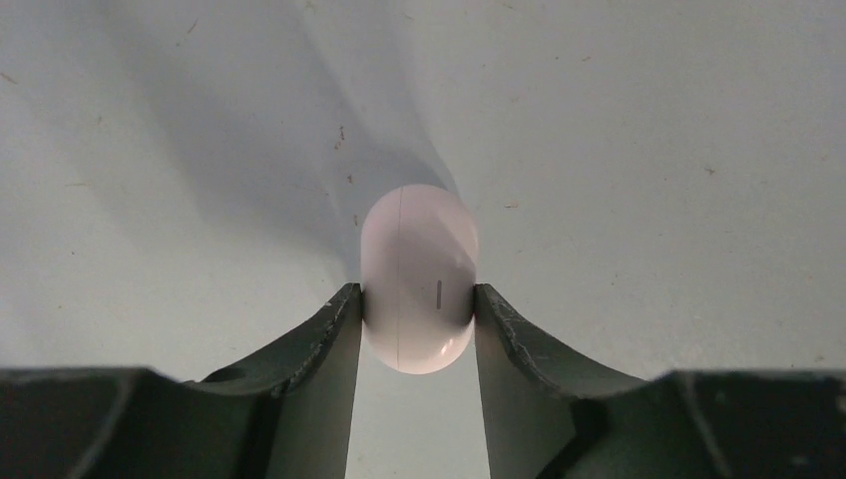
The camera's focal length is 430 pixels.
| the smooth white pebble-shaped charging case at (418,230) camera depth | 0.138 m. |
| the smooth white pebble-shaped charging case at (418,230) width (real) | 0.037 m. |
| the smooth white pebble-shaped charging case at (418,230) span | 0.064 m. |
